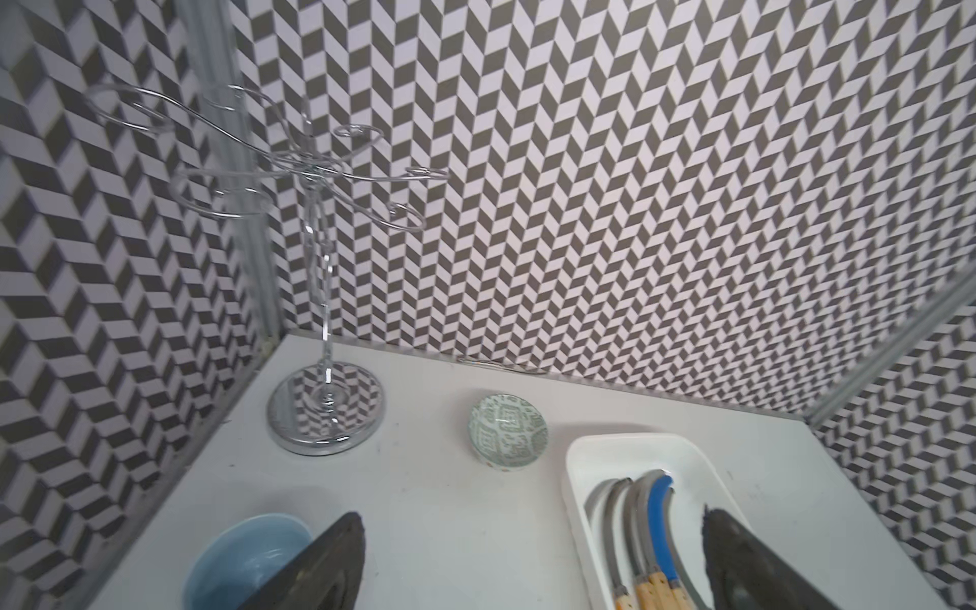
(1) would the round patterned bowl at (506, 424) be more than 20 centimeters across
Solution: no
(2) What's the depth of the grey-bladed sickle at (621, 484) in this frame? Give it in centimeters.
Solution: The camera is 53.4 centimeters from the grey-bladed sickle at (621, 484).
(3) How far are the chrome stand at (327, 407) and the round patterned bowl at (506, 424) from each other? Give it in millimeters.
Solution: About 268 millimeters apart.
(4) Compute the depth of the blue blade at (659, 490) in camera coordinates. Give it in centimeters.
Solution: 54.4 centimeters or so.
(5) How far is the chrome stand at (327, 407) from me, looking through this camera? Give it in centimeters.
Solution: It's roughly 50.1 centimeters from the lens.
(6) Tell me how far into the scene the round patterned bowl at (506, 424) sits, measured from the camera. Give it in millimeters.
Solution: Roughly 535 millimeters.
